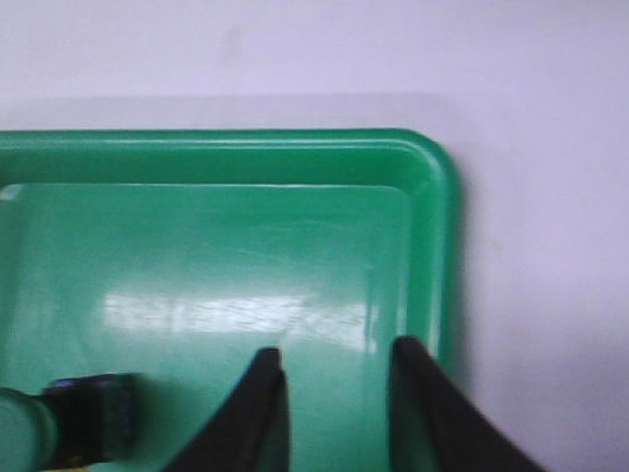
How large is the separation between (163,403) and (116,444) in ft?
0.090

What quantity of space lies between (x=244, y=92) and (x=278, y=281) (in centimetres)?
9.6

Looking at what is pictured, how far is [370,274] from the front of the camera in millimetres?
290

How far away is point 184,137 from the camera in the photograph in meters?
0.286

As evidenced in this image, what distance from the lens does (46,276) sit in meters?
0.315

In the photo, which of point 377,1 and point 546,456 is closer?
point 546,456

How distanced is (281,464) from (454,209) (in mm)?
182

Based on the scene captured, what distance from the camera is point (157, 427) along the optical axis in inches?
11.52

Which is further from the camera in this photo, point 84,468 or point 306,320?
point 306,320

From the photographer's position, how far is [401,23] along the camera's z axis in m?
0.306

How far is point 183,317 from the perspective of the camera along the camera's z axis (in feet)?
0.986

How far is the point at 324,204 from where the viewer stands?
11.73 inches

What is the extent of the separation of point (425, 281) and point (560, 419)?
0.081 m

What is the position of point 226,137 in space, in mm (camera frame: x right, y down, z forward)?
(-40, -44, 282)

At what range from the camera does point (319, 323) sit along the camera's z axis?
290mm

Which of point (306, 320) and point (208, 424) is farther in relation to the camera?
point (306, 320)

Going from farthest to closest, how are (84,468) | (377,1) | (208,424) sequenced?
(377,1), (84,468), (208,424)

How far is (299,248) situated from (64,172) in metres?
0.122

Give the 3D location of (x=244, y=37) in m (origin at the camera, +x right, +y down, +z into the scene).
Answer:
(-0.036, -0.101, 0.318)

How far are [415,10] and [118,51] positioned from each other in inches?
6.08

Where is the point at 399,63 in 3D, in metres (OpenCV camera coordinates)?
(0.042, -0.084, 0.302)

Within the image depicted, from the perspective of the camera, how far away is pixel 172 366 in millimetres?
297

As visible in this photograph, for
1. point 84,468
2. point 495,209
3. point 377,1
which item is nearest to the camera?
point 84,468
